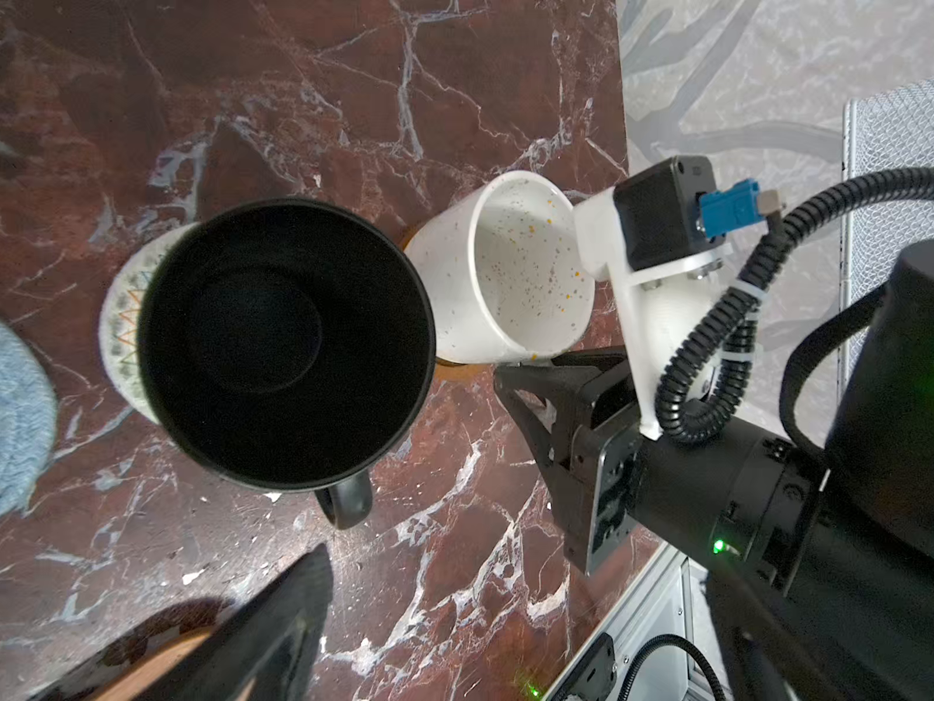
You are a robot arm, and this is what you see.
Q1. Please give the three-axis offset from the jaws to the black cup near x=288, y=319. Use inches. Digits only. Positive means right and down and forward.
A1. -4.7, -0.3, 5.2

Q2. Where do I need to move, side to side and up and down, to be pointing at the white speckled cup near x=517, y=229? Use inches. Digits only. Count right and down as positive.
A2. 0.1, -1.6

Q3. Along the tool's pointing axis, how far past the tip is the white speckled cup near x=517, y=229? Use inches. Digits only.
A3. 7.5

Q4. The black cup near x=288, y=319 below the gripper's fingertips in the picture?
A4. no

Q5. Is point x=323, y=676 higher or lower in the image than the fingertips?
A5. lower

